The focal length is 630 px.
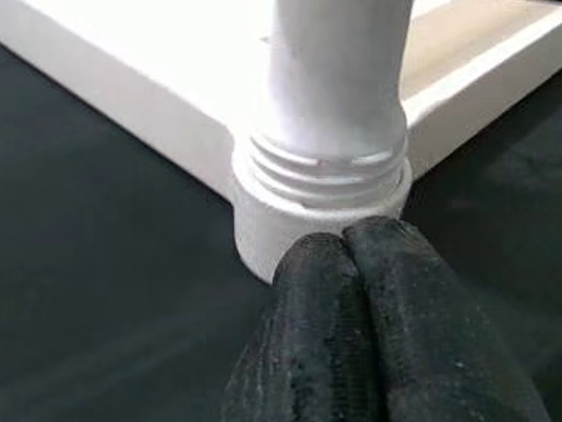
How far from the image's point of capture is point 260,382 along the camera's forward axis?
2.58 inches

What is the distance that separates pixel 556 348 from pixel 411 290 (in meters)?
0.127

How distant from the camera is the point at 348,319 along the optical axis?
2.73 inches

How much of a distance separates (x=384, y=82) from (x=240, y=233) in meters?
0.064

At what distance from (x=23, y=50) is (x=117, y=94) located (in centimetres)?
8.2

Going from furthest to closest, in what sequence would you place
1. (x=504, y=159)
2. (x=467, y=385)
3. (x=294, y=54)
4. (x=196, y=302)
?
(x=504, y=159) > (x=196, y=302) > (x=294, y=54) > (x=467, y=385)

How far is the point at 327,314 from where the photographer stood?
0.228 feet

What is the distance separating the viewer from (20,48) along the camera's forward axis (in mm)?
285

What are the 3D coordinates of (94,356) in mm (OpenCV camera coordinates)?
(-50, 39, 174)

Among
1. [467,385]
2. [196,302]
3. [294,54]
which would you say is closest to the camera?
[467,385]

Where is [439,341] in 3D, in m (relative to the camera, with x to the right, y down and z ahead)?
(0.017, 0.014, 0.065)

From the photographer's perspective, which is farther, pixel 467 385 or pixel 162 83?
pixel 162 83

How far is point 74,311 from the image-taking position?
0.607ft

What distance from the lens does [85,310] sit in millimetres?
185

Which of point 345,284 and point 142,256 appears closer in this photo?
point 345,284

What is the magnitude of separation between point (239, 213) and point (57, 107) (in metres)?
0.128

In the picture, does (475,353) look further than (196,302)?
No

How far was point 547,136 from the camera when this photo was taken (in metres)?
0.259

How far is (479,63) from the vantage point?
0.220 metres

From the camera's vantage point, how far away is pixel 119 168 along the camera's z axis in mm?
232

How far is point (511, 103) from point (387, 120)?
0.124m

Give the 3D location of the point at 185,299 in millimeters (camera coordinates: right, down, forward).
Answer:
(-28, 26, 189)

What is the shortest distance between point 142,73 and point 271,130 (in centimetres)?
7.6
